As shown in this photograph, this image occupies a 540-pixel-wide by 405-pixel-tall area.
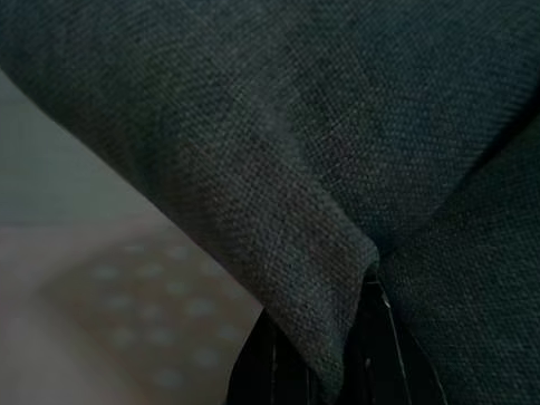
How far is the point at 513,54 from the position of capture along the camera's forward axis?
75mm

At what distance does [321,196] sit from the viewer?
0.223 feet

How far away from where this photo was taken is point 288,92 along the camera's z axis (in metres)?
0.069

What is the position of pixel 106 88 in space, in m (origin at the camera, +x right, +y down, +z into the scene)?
(-0.024, -0.016, 0.068)

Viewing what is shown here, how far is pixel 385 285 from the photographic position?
8.6 cm

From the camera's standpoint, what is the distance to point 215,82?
0.064 meters

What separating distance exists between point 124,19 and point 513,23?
0.201 feet

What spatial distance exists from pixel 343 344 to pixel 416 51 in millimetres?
49

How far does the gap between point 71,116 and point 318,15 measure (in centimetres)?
4.1

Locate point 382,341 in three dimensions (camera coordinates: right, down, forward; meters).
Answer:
(0.018, 0.023, 0.072)

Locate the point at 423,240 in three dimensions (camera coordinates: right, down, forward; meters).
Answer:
(0.029, 0.007, 0.085)

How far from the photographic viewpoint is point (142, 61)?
6.5 cm

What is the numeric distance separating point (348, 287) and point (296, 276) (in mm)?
10

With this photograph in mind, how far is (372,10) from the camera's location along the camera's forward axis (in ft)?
0.233

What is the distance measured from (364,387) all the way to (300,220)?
28mm

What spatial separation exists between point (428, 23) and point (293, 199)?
36 mm

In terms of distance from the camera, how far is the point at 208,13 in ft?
0.219

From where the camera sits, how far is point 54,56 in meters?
0.070
